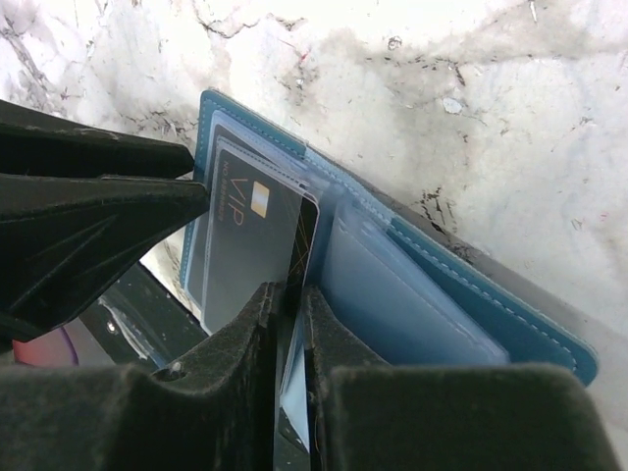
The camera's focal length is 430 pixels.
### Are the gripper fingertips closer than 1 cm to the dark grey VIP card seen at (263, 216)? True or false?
False.

